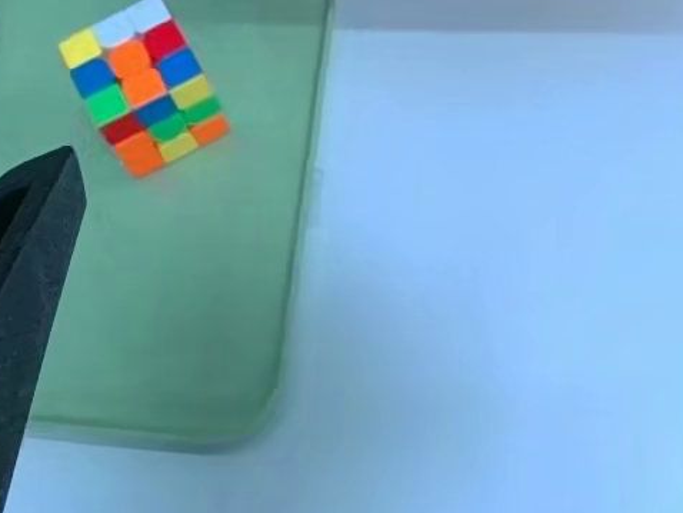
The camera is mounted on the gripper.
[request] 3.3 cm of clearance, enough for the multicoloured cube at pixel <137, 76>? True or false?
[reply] false
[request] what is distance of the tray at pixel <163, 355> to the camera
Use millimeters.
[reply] Around 433 mm.
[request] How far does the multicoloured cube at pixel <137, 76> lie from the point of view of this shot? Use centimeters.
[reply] It's 42.9 cm away.
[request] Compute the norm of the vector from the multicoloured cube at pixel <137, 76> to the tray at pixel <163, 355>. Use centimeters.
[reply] I'd say 13.0 cm.
